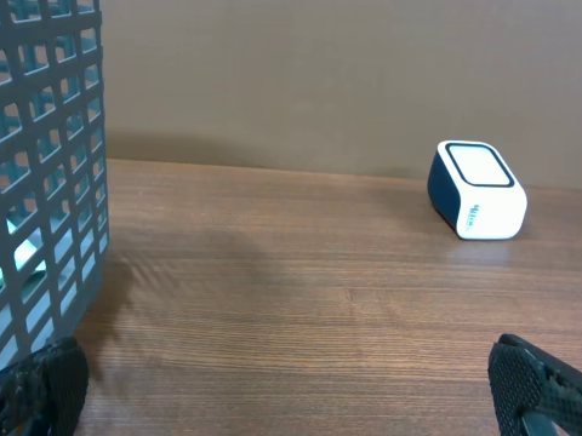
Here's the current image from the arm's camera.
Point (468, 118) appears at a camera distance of 591 mm.
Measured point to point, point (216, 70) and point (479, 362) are 479 mm apart.
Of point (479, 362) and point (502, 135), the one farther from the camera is point (502, 135).
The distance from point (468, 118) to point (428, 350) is 402 mm.
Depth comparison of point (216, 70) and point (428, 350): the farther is point (216, 70).
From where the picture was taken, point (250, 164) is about 631 mm away.
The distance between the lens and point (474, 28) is 525 mm.
